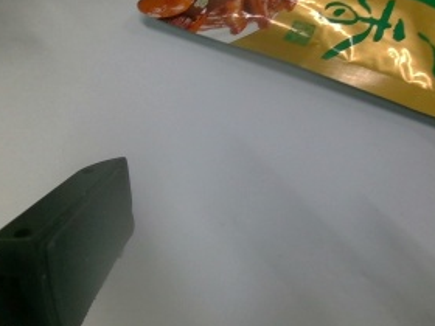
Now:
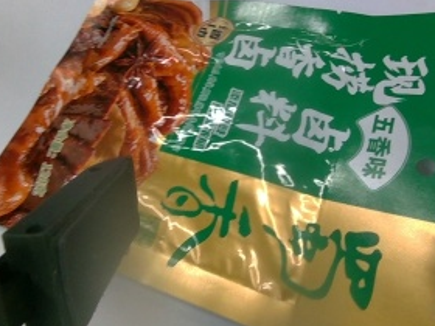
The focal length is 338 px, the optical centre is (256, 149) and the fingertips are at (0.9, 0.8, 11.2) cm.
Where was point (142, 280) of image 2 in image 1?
[300, 64]
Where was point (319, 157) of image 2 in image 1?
out of view
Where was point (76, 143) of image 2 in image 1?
out of view
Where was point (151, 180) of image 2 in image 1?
out of view
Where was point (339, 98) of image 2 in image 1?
out of view
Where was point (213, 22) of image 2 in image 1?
out of view
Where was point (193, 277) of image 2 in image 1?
[347, 69]
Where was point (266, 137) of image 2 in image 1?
out of view
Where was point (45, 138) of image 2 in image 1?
out of view
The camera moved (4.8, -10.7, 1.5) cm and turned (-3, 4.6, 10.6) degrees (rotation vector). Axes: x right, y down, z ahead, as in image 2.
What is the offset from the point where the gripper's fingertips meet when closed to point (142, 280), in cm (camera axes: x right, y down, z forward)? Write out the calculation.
Match in image 1: (300, 64)
Lens distortion: small
With the camera's turn undone = (300, 64) rotated by (3, -4.6, -10.6) degrees = (255, 41)
Disparity in y = 41 − 280 = -239 px
Pixels from centre = 41 − 149 = -108 px
Depth = (focal length × move down − pixels from centre × move ahead) ÷ disparity = (338 × (-10.7) − (-108) × 1.5) ÷ (-239) = (-3616.6 − (-162)) ÷ (-239) = -3454.6 ÷ (-239) = 14.5 cm
Right of the camera = (x − centre x) × depth ÷ focal length = (142 − 256) × 14.5 ÷ 338 = -4.9 cm
Down from the camera = (y − centre y) × depth ÷ focal length = (280 − 149) × 14.5 ÷ 338 = 5.6 cm
From the fingertips = (right, down, depth) − fingertips = (-4.9, 5.6, 14.5) − (0.9, 0.8, 11.2) = (-5.8, 4.8, 3.3) cm
Would closing now pinch that exact spot? no
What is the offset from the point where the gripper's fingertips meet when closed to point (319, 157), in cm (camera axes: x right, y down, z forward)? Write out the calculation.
Match in image 1: out of view, so can't triangulate
Depth by eye ≈ 15.2 cm
Right of the camera = (x − centre x) × depth ÷ focal length = (319 − 256) × 15.2 ÷ 338 = 2.8 cm
Down from the camera = (y − centre y) × depth ÷ focal length = (157 − 149) × 15.2 ÷ 338 = 0.4 cm
From the fingertips = (right, down, depth) − fingertips = (2.8, 0.4, 15.2) − (0.9, 0.8, 11.2) = (1.9, -0.4, 4.0) cm
Would closing now pinch that exact spot? no
